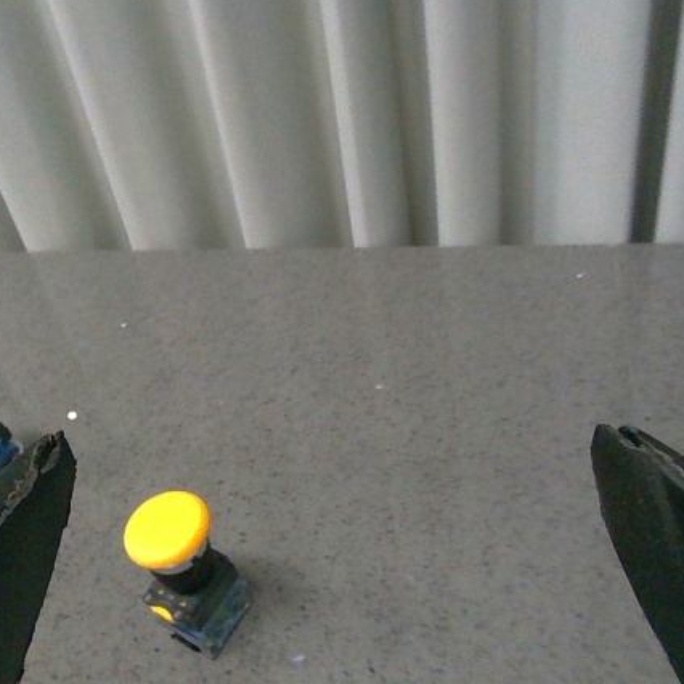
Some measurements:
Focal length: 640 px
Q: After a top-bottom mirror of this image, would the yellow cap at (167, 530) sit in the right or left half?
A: left
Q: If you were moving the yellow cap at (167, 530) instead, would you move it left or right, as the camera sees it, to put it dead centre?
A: right
